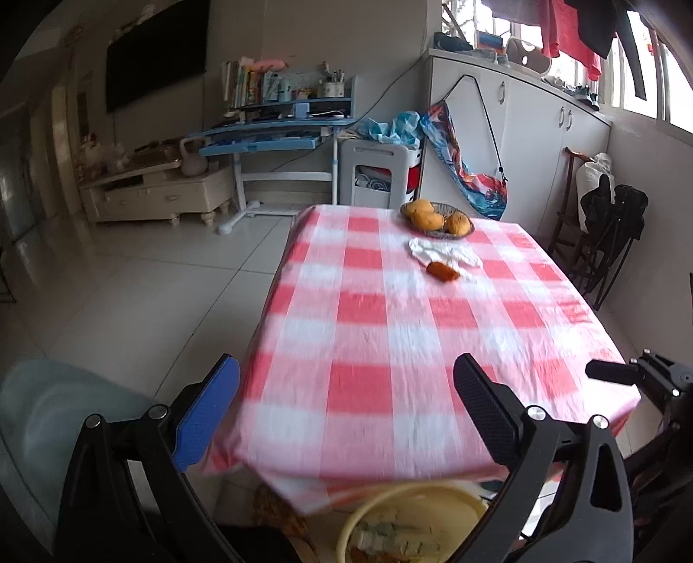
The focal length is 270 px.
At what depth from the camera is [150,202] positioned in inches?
53.93

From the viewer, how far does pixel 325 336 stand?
270 mm

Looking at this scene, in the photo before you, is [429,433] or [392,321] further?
[392,321]

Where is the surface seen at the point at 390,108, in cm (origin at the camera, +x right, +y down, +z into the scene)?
(25.4, -96.3, 124.5)

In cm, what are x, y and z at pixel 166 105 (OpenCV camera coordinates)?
(-131.1, -129.1, 130.2)

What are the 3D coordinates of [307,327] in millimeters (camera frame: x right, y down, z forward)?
(-40, 48, 280)

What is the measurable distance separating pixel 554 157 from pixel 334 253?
57.70 inches

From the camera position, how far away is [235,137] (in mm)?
1058

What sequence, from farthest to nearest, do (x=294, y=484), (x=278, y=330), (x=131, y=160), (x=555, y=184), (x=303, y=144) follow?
(x=131, y=160) > (x=555, y=184) > (x=303, y=144) > (x=278, y=330) > (x=294, y=484)

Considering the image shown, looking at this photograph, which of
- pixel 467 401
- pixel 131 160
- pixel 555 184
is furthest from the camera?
pixel 131 160

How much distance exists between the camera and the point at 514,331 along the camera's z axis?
0.911 feet

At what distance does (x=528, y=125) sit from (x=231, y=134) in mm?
1494

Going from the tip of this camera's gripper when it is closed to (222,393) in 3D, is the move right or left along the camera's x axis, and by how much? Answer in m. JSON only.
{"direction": "left", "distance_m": 0.048}

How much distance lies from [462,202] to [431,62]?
758mm

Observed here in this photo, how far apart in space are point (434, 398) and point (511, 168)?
4.564ft

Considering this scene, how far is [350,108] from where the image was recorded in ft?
3.880

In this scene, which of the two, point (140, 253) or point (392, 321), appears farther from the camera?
point (140, 253)

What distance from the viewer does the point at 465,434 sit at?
18.2cm

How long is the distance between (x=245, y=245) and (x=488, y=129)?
1352 mm

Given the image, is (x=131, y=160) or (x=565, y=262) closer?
(x=565, y=262)

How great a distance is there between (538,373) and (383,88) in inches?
59.27

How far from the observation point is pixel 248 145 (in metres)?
0.965

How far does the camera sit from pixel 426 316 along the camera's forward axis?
301 millimetres

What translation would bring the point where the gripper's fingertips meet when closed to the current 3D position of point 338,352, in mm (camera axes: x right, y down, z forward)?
(-5, 35, 125)

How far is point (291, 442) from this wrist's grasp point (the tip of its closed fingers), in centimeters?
10.8

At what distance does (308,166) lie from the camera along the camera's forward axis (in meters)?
1.460

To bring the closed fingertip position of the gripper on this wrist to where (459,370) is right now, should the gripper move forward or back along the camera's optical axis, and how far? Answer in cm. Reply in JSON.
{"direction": "back", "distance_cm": 2.9}
